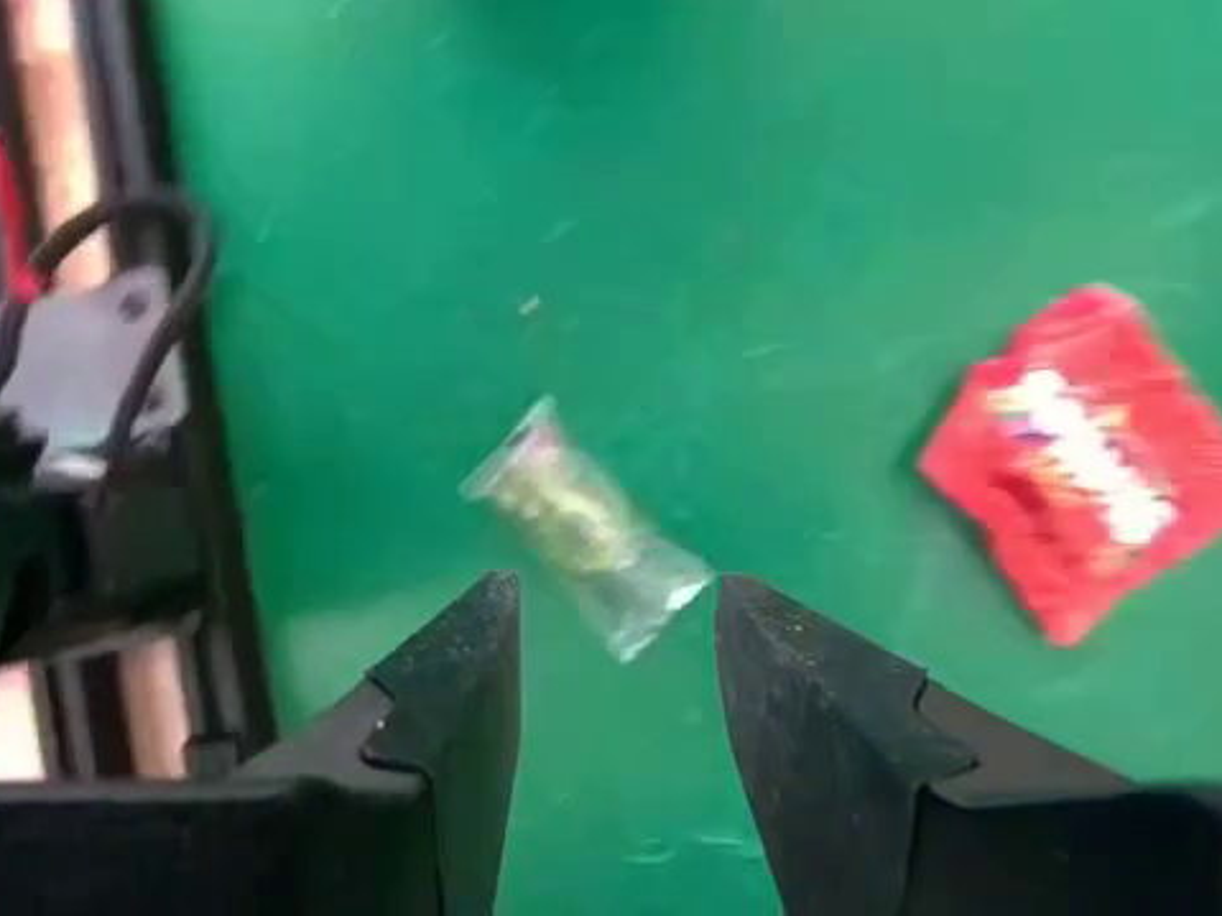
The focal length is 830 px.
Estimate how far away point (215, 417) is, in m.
0.28
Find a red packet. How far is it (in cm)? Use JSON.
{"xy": [1103, 473], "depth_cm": 23.0}
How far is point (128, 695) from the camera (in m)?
0.28
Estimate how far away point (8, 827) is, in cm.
3.5
